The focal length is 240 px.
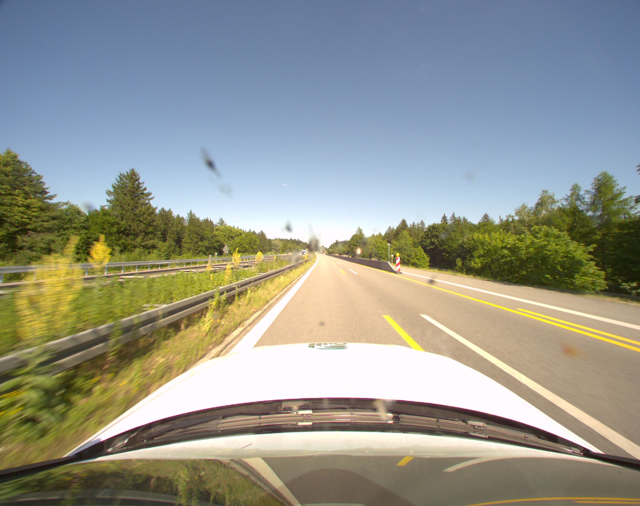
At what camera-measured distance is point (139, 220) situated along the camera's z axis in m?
40.7

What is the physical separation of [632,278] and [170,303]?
127 ft

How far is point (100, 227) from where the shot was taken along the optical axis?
3448 cm

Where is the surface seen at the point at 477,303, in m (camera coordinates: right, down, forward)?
(4.39, 1.47, 6.86)

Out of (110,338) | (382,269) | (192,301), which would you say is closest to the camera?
(110,338)

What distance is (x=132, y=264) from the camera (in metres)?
18.8

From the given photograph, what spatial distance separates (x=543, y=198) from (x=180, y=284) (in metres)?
44.6

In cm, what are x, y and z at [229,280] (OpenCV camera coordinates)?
(-252, 76, 637)

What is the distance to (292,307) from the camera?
22.5ft

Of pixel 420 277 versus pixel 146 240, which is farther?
pixel 146 240

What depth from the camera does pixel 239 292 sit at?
6.83 metres

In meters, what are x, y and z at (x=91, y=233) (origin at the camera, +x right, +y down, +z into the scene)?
(-32.40, -2.50, 33.33)

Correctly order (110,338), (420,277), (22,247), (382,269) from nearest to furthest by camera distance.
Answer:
(110,338) < (420,277) < (382,269) < (22,247)

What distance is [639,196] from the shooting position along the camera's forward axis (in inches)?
317

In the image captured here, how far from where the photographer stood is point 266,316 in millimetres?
5865

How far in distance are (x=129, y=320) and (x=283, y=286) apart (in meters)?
7.24

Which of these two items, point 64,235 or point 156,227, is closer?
point 64,235

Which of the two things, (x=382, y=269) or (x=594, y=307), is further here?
(x=382, y=269)

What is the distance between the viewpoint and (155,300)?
3964 mm

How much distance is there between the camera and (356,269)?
21704 mm

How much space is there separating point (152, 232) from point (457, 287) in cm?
5032

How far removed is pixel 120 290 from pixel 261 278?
17.5 feet

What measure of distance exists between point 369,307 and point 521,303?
4.37 metres
